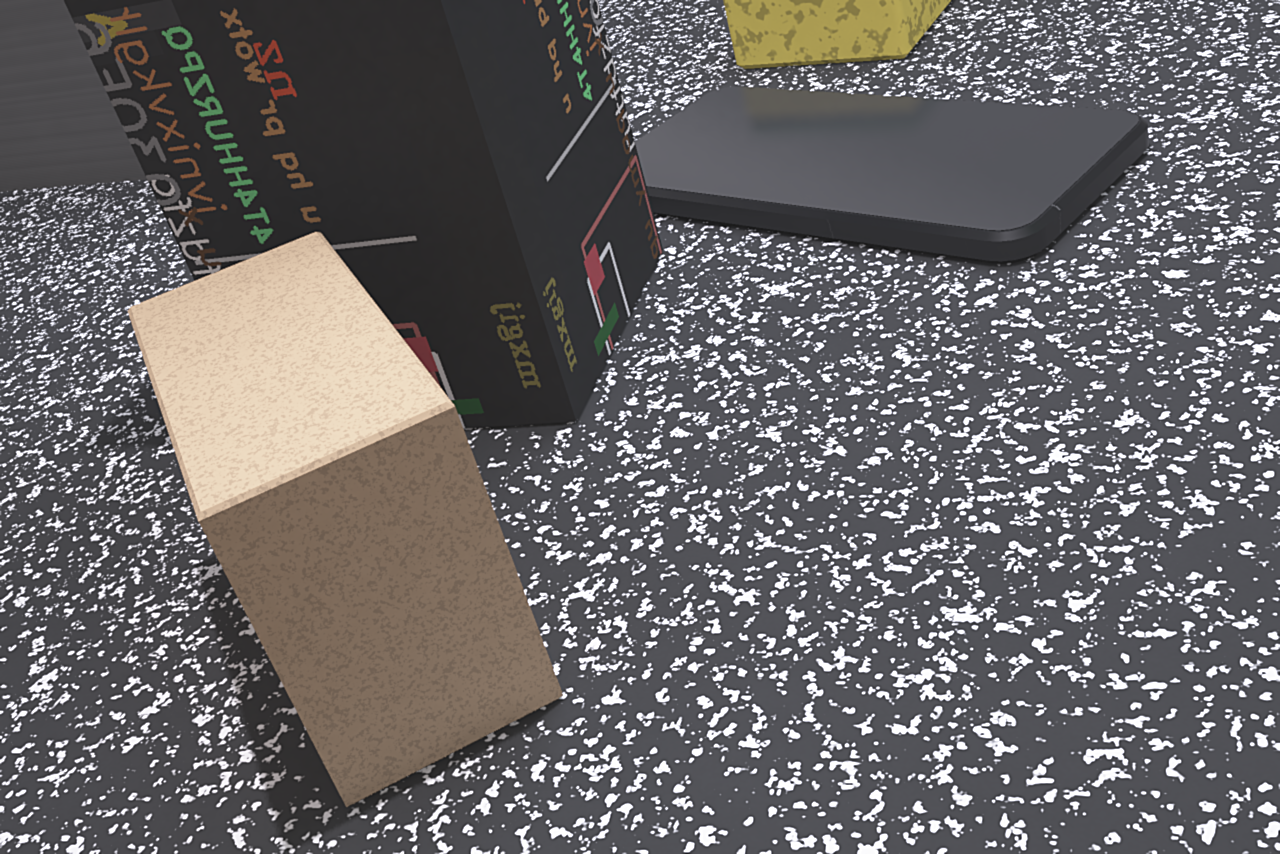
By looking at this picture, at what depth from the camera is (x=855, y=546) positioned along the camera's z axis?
0.810ft

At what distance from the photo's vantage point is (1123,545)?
0.756 feet

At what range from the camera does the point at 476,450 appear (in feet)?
1.00

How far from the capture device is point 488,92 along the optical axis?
271mm

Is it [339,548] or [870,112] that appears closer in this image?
[339,548]

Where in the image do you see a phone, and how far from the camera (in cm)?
(889,168), 35.3 cm

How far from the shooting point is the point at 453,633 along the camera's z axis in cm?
21.8

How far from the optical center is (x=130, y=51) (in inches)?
10.94

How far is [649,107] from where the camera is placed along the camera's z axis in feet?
1.50

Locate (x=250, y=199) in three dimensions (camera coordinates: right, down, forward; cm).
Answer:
(-8.1, -4.7, 29.1)

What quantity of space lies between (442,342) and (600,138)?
0.06m

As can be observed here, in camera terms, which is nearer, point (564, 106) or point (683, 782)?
point (683, 782)

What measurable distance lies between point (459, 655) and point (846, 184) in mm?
182

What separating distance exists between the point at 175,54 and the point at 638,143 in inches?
6.38

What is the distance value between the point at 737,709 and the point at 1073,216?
160 mm

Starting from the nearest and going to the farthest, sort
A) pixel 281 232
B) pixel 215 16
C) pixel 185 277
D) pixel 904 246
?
pixel 215 16
pixel 281 232
pixel 904 246
pixel 185 277

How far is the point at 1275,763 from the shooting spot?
0.19m

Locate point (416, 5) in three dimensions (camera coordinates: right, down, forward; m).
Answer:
(-0.041, -0.077, 0.256)
